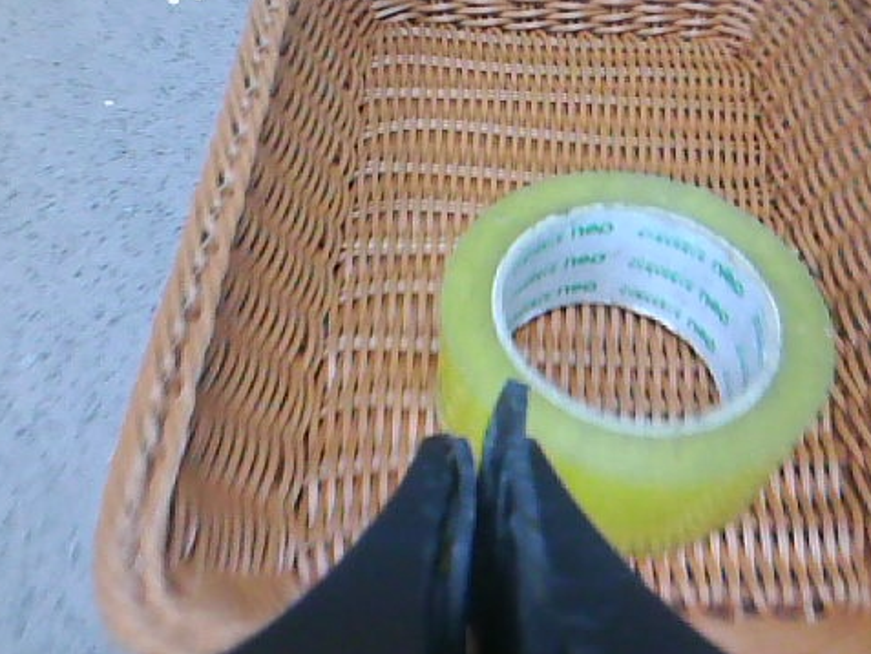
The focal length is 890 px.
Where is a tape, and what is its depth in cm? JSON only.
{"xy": [647, 245], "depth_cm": 28.2}
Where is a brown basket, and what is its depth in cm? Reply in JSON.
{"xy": [448, 53], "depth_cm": 40.0}
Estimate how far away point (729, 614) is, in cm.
24.7
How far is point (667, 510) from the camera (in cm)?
22.4
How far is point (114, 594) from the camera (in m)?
0.19
